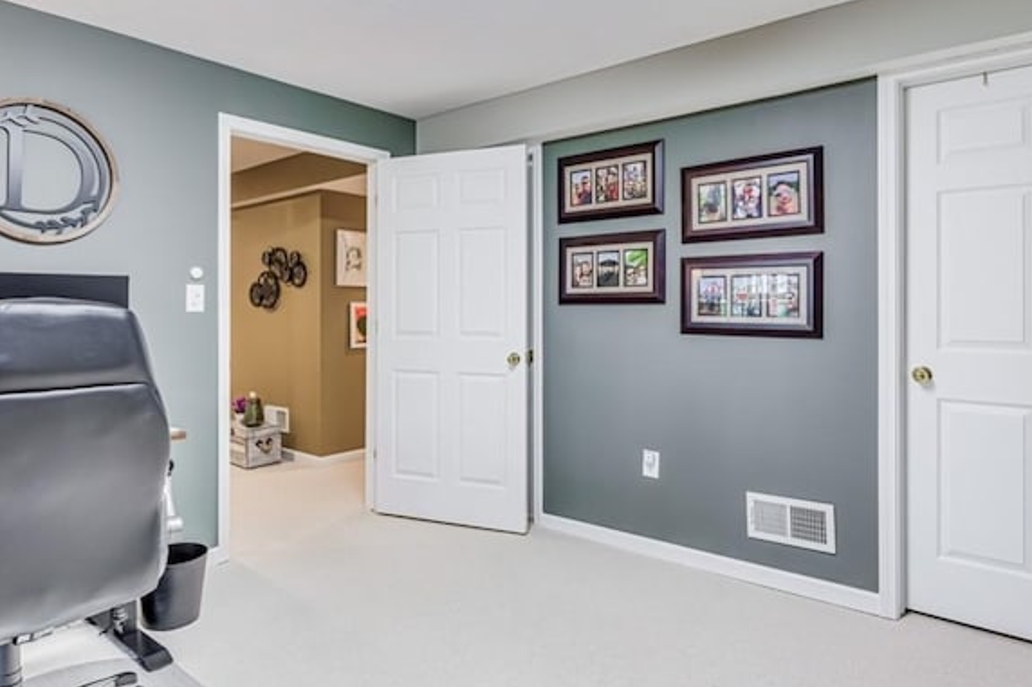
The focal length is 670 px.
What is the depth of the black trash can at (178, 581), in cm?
244.7
